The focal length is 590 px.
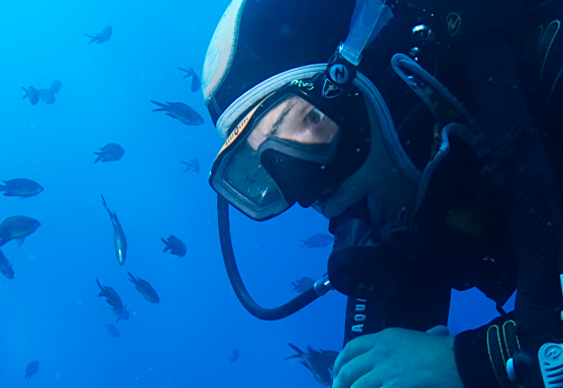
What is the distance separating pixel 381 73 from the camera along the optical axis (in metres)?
2.29

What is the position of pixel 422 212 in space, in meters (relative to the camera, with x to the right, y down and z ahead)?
(0.55, 0.07, 2.24)

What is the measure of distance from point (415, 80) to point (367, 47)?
273 millimetres

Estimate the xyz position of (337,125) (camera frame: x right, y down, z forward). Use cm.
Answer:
(22, -26, 225)

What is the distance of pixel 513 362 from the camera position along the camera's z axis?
1.58m

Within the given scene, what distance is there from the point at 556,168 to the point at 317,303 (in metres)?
35.3

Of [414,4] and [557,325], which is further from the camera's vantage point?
[414,4]

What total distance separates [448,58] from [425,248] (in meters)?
0.79

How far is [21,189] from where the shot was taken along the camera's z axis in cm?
996

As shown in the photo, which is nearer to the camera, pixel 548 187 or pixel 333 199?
pixel 548 187

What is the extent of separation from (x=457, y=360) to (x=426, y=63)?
3.66 feet

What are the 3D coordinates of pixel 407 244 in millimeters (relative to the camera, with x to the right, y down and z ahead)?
(496, 196, 2273)

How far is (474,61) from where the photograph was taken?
1.79 meters

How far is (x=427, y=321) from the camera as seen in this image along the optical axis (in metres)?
2.54

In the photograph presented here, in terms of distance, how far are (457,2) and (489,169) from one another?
1.75 feet

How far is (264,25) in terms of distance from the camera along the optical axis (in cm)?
239

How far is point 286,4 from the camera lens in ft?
7.84

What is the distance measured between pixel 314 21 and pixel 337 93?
0.35 meters

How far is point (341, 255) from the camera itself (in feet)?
7.40

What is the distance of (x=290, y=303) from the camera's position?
287 cm

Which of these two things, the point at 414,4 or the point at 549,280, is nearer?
the point at 549,280
